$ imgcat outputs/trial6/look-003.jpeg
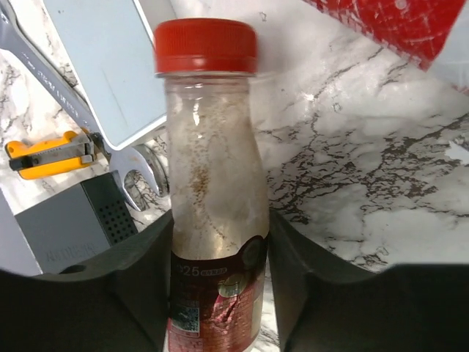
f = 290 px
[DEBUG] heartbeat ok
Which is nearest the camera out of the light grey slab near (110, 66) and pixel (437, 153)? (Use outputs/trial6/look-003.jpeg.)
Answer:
pixel (437, 153)
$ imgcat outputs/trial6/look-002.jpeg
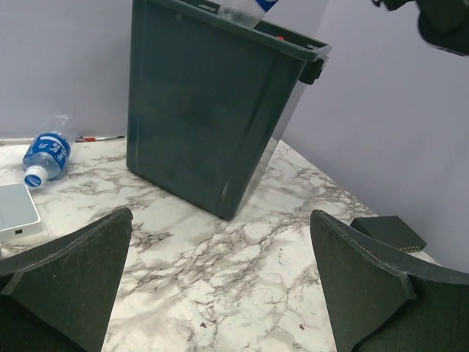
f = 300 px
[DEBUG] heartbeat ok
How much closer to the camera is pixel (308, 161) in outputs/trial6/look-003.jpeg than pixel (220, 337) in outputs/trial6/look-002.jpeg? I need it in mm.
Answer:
267mm
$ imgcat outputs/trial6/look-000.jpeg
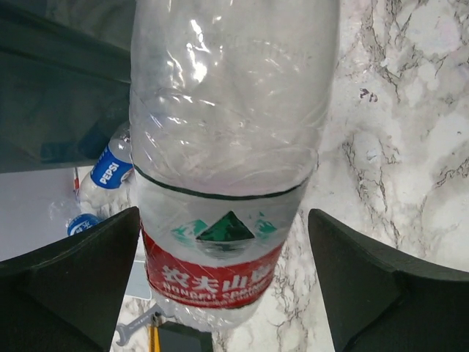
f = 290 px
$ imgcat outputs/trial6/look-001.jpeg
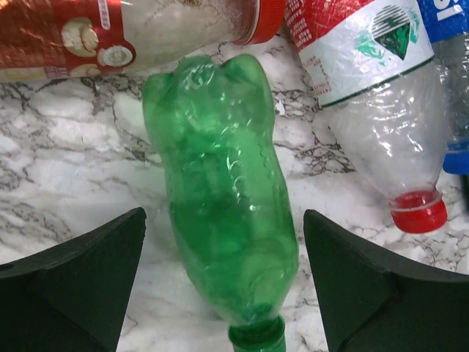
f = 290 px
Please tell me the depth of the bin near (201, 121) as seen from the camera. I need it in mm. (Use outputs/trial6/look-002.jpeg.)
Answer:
501mm
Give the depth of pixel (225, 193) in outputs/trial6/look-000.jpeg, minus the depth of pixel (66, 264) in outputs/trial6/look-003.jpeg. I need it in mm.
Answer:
-173mm
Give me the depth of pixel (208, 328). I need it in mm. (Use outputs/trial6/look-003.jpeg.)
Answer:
118mm
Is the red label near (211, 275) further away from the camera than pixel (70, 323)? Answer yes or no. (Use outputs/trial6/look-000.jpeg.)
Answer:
yes
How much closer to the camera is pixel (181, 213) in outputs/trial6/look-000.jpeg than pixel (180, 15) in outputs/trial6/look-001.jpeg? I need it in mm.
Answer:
27mm
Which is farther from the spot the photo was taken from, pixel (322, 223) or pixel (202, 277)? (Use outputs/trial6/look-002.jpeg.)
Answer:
pixel (202, 277)
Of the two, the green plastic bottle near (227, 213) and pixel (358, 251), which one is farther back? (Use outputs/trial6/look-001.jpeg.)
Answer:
the green plastic bottle near (227, 213)
